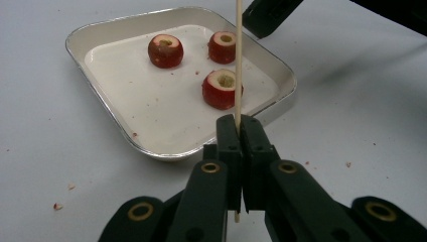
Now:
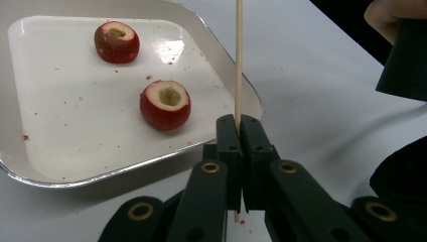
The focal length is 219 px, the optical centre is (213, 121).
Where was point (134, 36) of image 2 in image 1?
[179, 42]
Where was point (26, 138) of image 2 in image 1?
[136, 135]
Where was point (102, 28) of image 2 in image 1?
[153, 42]
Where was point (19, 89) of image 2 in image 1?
[114, 102]
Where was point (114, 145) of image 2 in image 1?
[195, 127]
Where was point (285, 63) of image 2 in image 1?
[297, 35]
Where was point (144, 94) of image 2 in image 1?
[207, 83]
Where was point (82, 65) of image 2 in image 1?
[146, 75]
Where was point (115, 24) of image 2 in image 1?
[161, 36]
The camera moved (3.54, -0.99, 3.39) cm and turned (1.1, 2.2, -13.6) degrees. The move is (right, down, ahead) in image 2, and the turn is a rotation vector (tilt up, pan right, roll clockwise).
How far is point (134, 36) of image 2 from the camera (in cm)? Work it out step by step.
Same point in image 1: (179, 42)
Lens distortion: small
With the camera's turn undone = (179, 42) rotated by (-1.1, -2.2, 13.6) degrees = (190, 40)
Disparity in x = 190 - 134 = 56 px
Pixels from centre = 190 - 213 = -23 px
Depth = (focal length * move right - pixels from centre * move ahead) / disparity = (219 * 3.54 - (-23) * 3.39) / 56 = (775.26 - (-77.97)) / 56 = 853.23 / 56 = 15.2 cm
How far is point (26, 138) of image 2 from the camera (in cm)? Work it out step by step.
Same point in image 1: (136, 135)
Lens distortion: small
With the camera's turn undone = (136, 135) rotated by (-1.1, -2.2, 13.6) degrees = (125, 120)
Disparity in x = 125 - 26 = 99 px
Pixels from centre = 125 - 213 = -88 px
Depth = (focal length * move right - pixels from centre * move ahead) / disparity = (219 * 3.54 - (-88) * 3.39) / 99 = (775.26 - (-298.32)) / 99 = 1073.58 / 99 = 10.8 cm
